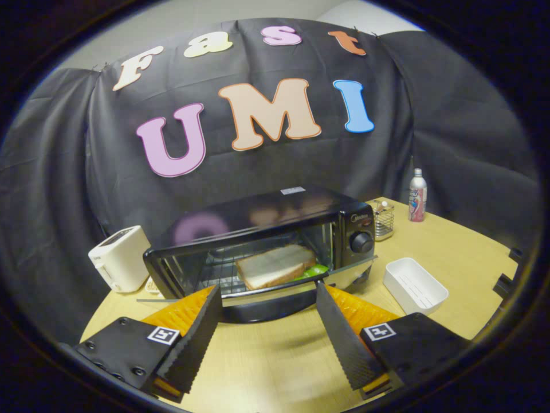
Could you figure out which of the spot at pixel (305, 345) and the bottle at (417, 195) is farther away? Probably the bottle at (417, 195).
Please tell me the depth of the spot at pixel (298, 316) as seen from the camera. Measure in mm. That's 264 mm.
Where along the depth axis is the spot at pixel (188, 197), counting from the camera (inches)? Roughly 25.8 in from the viewpoint.
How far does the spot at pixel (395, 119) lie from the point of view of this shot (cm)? Roughly 70.3 cm from the viewpoint.
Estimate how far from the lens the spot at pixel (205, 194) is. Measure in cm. Depth: 66.5 cm.
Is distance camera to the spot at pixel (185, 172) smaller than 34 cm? no
